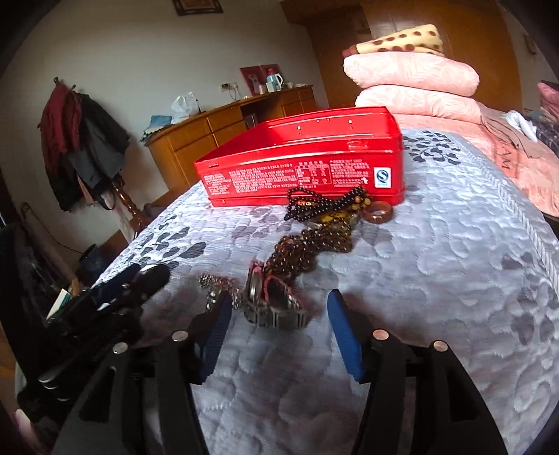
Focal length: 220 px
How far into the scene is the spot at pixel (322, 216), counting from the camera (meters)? About 0.185 m.
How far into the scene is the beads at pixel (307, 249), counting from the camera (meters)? About 0.159 m.
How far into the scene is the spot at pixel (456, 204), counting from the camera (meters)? About 0.154 m.
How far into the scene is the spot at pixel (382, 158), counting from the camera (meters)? About 0.159 m.
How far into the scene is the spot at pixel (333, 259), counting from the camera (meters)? About 0.154 m.
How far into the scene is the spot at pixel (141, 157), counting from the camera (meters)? About 1.510 m.
